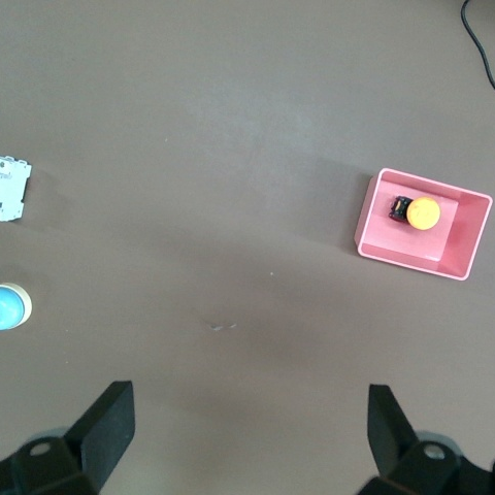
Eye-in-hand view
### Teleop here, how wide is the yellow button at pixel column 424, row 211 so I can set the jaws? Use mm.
Best guess: 38 mm.

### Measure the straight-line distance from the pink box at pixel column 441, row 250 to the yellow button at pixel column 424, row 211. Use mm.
Straight line: 117 mm.

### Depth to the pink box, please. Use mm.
The camera is 560 mm from the pink box.

